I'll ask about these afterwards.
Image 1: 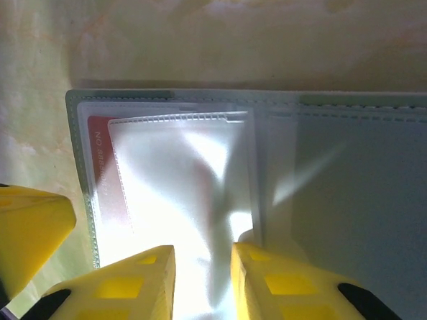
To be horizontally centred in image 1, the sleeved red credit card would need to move right.
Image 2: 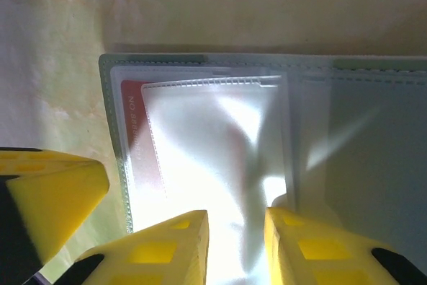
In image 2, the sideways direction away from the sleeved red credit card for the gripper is right.
